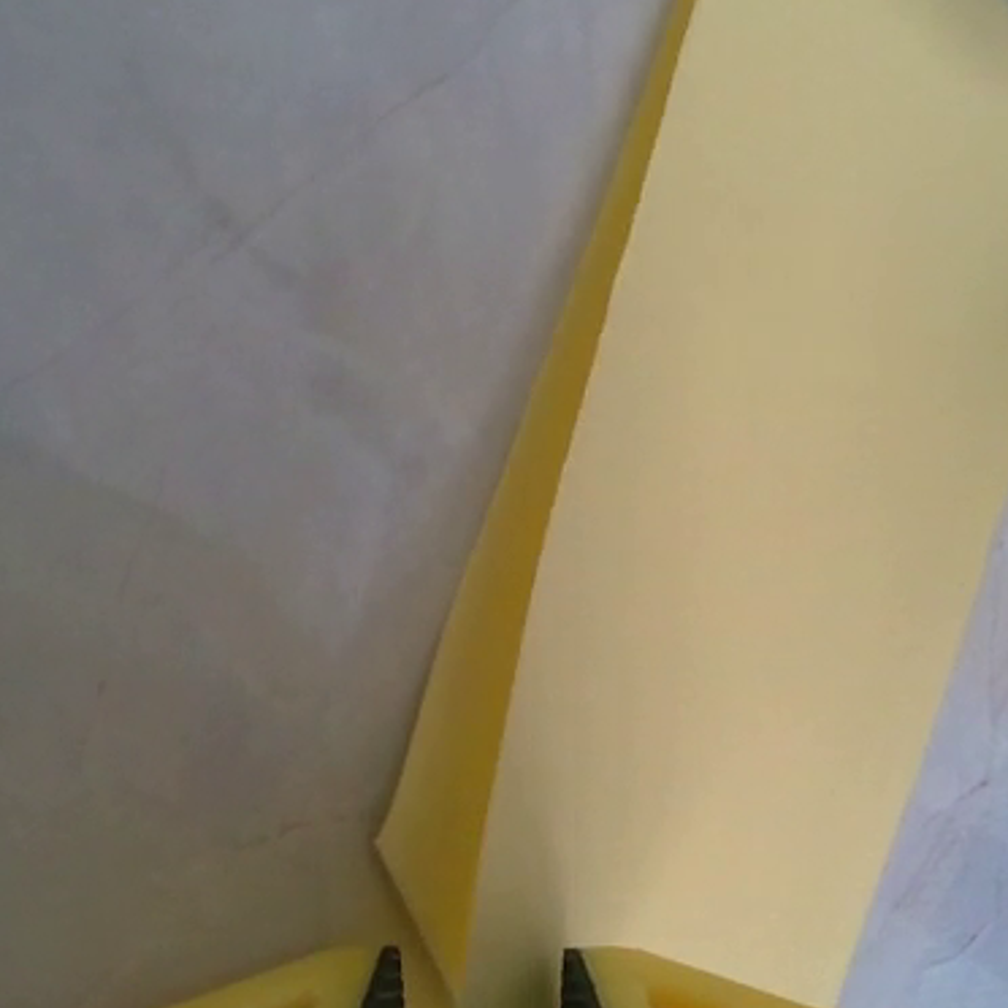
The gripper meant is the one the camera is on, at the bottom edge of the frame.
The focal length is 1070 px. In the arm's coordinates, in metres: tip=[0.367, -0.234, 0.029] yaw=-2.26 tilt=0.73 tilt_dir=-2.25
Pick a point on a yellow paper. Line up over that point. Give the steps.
Yellow paper: at (760, 567)
Spot straight below the gripper: (426, 953)
Offset right in the image ≈ 0.046 m
Offset up in the image ≈ 0.025 m
Image right, in the arm's axes = (cos(yaw), sin(yaw)) = (cos(-2.26), sin(-2.26)) = (-0.636, -0.772)
Image up, in the arm's axes = (-sin(yaw), cos(yaw)) = (0.772, -0.636)
Move = offset right · image right + offset up · image up = 0.046 · (-0.636, -0.772) + 0.025 · (0.772, -0.636) = (-0.010, -0.051) m
Target = tip + move = (0.367, -0.234) + (-0.010, -0.051) = (0.357, -0.285) m
Length of the move = √((-0.010)² + (-0.051)²) = 0.052 m
Already lined up (within 0.02 m)? 0.052 ≥ 0.02, so no
